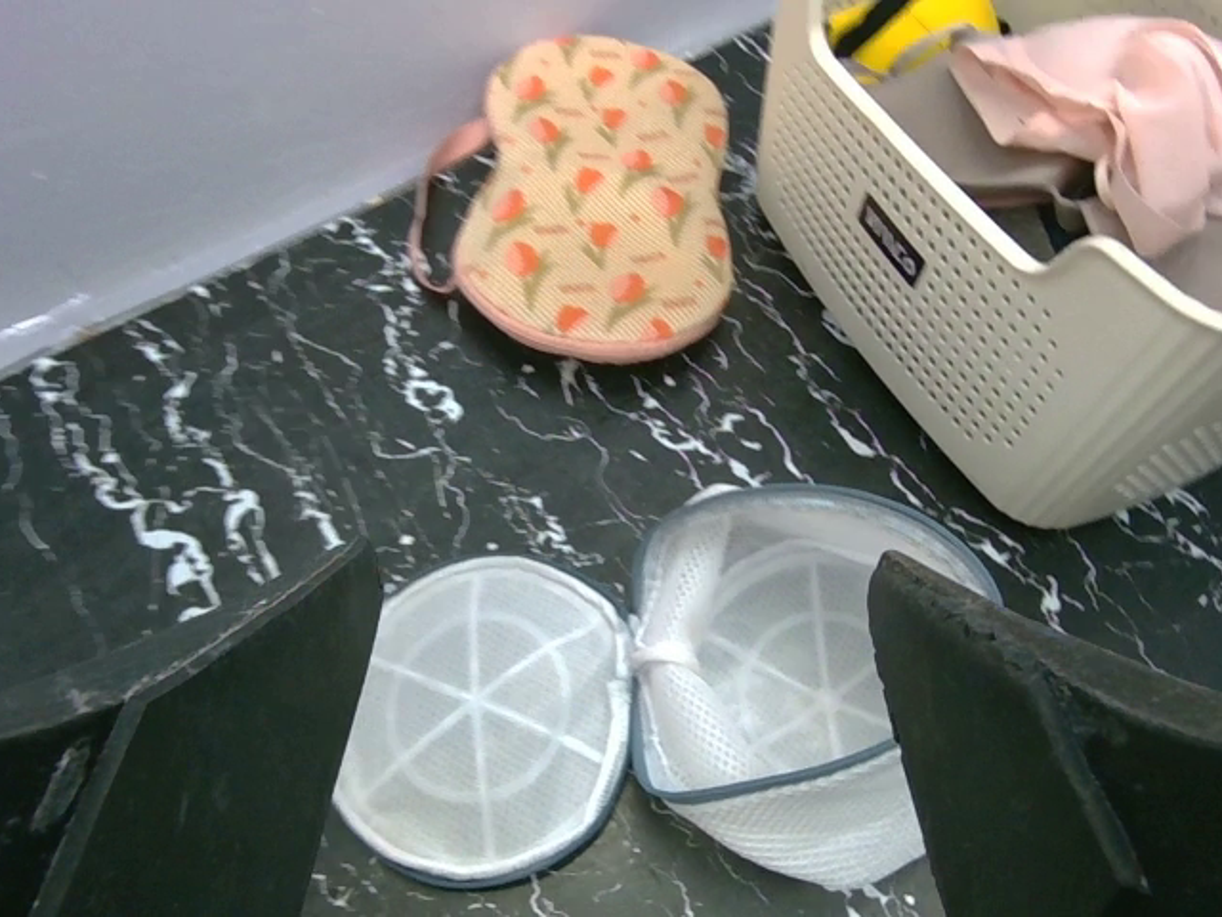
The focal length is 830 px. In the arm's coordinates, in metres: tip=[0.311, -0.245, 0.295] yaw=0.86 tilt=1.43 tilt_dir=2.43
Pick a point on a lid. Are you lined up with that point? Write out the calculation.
Lid: at (480, 782)
Where the gripper would land if lowered vertically: (605, 818)
Error right in the image ≈ -0.058 m
Error up in the image ≈ 0.014 m
Image right, in the arm's axes = (cos(yaw), sin(yaw)) = (cos(0.86), sin(0.86)) = (0.652, 0.758)
Image up, in the arm's axes = (-sin(yaw), cos(yaw)) = (-0.758, 0.652)
Move = error right · image right + error up · image up = -0.058 · (0.652, 0.758) + 0.014 · (-0.758, 0.652) = (-0.048, -0.035) m
Goal = tip + move = (0.311, -0.245) + (-0.048, -0.035) = (0.263, -0.280) m
Distance to move = √((-0.048)² + (-0.035)²) = 0.059 m
Lined up (within 0.02 m)? 0.059 ≥ 0.02, so no
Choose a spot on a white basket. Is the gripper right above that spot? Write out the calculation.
White basket: at (1087, 386)
Where the gripper would land if lowered vertically: (605, 818)
Error right in the image ≈ 0.211 m
Error up in the image ≈ 0.164 m
Image right, in the arm's axes = (cos(yaw), sin(yaw)) = (cos(0.86), sin(0.86)) = (0.652, 0.758)
Image up, in the arm's axes = (-sin(yaw), cos(yaw)) = (-0.758, 0.652)
Move = error right · image right + error up · image up = 0.211 · (0.652, 0.758) + 0.164 · (-0.758, 0.652) = (0.013, 0.267) m
Goal = tip + move = (0.311, -0.245) + (0.013, 0.267) = (0.324, 0.022) m
Distance to move = √(0.013² + 0.267²) = 0.267 m
Lined up (within 0.02 m)? 0.267 ≥ 0.02, so no
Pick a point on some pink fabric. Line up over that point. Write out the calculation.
Pink fabric: at (1119, 90)
Where the gripper would land if lowered vertically: (605, 818)
Error right in the image ≈ 0.245 m
Error up in the image ≈ 0.310 m
Image right, in the arm's axes = (cos(yaw), sin(yaw)) = (cos(0.86), sin(0.86)) = (0.652, 0.758)
Image up, in the arm's axes = (-sin(yaw), cos(yaw)) = (-0.758, 0.652)
Move = error right · image right + error up · image up = 0.245 · (0.652, 0.758) + 0.310 · (-0.758, 0.652) = (-0.075, 0.388) m
Goal = tip + move = (0.311, -0.245) + (-0.075, 0.388) = (0.236, 0.143) m
Distance to move = √((-0.075)² + 0.388²) = 0.395 m
Lined up before the move (within 0.02 m)? 0.395 ≥ 0.02, so no
